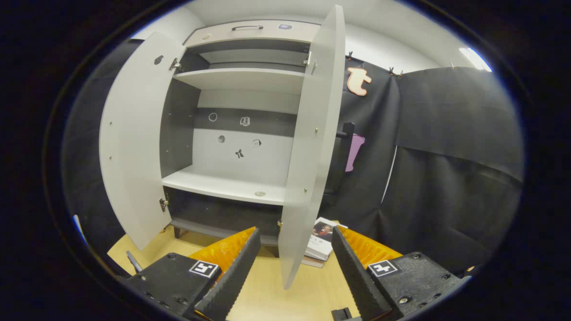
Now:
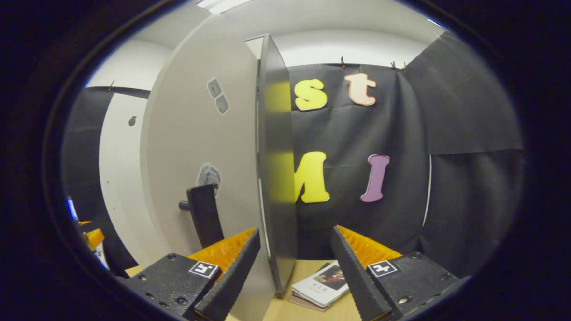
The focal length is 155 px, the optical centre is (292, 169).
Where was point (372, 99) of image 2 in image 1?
[364, 91]
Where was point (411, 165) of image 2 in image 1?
[381, 149]
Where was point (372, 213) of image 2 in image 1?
[343, 182]
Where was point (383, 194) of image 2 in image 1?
[354, 167]
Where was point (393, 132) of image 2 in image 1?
[373, 121]
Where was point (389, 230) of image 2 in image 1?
[353, 199]
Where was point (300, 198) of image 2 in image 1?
hidden
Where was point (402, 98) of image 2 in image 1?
[388, 97]
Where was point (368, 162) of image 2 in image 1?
[349, 139]
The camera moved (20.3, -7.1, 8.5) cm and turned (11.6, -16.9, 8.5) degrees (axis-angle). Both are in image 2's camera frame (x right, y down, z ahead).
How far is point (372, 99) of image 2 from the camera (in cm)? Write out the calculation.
In image 1: (364, 91)
Lens distortion: too large to triangulate
Estimated depth ~ 73.8 cm
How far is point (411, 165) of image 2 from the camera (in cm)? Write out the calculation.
In image 1: (381, 149)
Lens distortion: too large to triangulate
Estimated depth ~ 69.3 cm
